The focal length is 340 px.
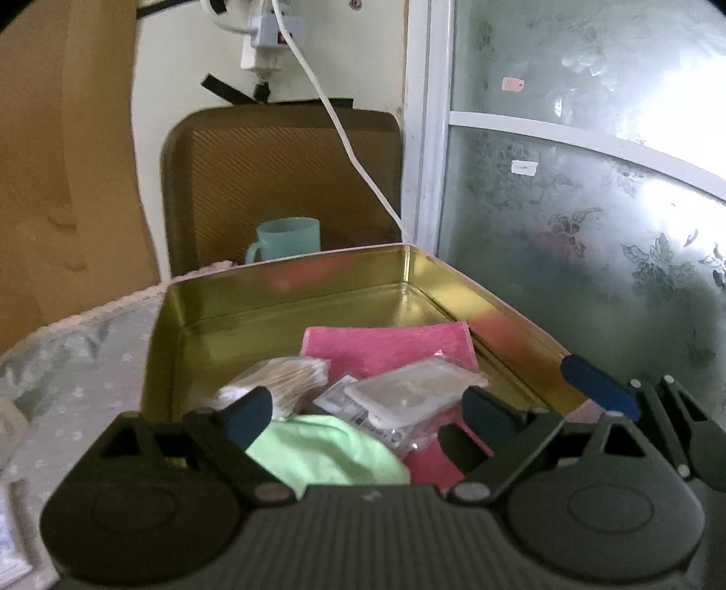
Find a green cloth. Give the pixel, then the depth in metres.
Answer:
[327, 449], 0.196 metres

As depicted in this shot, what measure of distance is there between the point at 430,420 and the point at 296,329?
7.76 inches

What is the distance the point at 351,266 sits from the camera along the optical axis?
0.40m

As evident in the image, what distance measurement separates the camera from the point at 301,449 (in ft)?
0.64

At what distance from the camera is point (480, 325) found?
0.33 meters

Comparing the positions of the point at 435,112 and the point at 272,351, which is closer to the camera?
the point at 272,351

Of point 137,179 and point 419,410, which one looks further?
point 137,179

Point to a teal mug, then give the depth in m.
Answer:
[286,238], 0.380 m

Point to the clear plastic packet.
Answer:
(409, 390)

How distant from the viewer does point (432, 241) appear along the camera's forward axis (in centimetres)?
54.4

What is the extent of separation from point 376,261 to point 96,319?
1.213 feet

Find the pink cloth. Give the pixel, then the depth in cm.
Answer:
(390,341), 33.8 cm

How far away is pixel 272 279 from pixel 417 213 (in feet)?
0.93

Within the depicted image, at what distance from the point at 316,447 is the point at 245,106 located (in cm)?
37.2

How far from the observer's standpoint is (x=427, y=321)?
386mm

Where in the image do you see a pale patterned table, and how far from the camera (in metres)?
(82, 363), 0.290 metres

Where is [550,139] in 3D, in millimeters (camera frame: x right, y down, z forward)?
(222, -213, 338)

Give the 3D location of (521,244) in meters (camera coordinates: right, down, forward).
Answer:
(0.207, -0.091, 0.430)

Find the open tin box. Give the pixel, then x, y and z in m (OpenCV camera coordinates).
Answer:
[291,291], at (-0.094, -0.023, 0.387)

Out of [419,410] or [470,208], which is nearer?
[419,410]

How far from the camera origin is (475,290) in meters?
0.33

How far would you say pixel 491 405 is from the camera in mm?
111

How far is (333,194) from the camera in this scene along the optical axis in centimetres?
45.2
